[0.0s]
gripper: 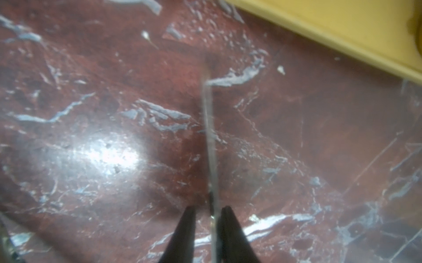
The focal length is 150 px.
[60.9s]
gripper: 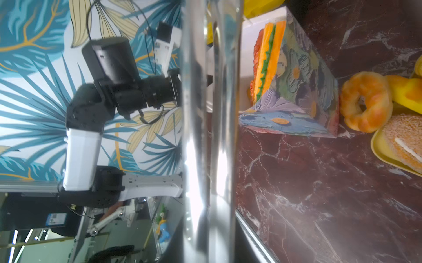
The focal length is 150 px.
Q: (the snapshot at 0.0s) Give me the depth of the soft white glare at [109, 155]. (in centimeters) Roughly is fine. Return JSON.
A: {"result_cm": 8}
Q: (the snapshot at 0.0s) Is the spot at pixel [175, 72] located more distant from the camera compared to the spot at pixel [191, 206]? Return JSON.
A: {"result": false}
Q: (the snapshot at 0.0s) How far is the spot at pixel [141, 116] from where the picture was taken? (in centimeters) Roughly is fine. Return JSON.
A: {"result_cm": 8}
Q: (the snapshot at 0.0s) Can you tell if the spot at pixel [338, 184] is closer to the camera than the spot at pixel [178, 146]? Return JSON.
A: {"result": false}
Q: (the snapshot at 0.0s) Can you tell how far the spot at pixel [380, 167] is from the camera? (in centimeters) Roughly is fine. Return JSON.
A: {"result_cm": 12}
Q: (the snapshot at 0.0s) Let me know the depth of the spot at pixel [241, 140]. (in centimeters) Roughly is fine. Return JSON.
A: {"result_cm": 9}
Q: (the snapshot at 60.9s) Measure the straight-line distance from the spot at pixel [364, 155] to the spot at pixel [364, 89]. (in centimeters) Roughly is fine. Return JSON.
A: {"result_cm": 12}
